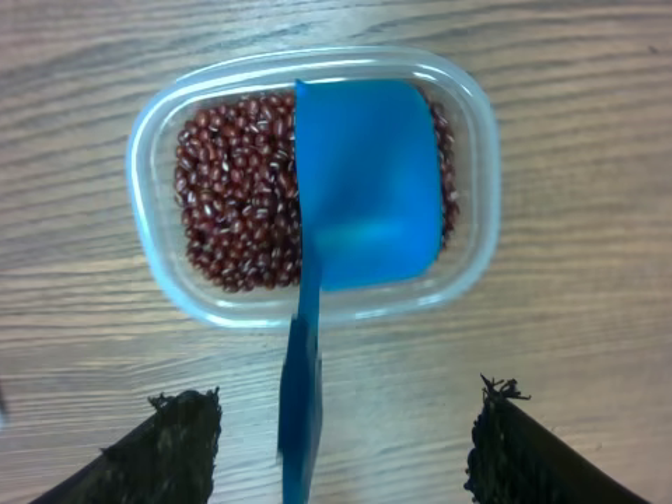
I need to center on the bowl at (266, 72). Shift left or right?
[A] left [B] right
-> [A] left
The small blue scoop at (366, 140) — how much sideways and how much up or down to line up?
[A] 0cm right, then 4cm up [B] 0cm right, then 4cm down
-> [A] 0cm right, then 4cm up
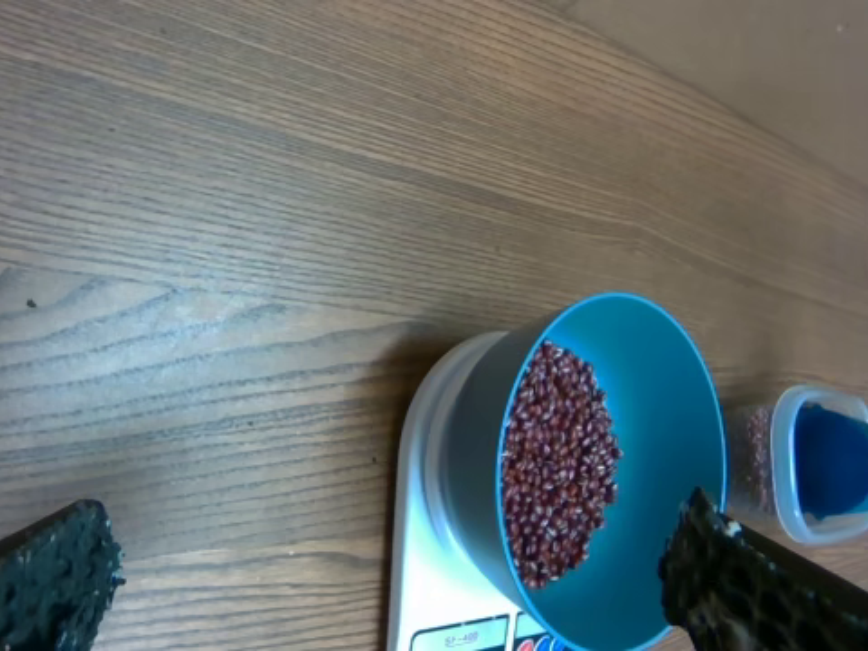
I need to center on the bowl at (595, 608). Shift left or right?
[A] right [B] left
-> [A] right
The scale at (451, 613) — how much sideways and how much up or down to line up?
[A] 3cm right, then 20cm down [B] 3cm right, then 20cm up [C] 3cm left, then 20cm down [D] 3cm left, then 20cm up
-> [A] 3cm right, then 20cm down
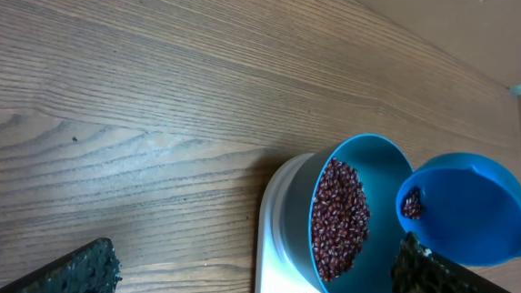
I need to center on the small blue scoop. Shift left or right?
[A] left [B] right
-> [B] right
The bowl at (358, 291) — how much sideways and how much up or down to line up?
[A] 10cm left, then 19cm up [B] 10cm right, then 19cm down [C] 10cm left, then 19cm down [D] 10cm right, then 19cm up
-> [B] 10cm right, then 19cm down
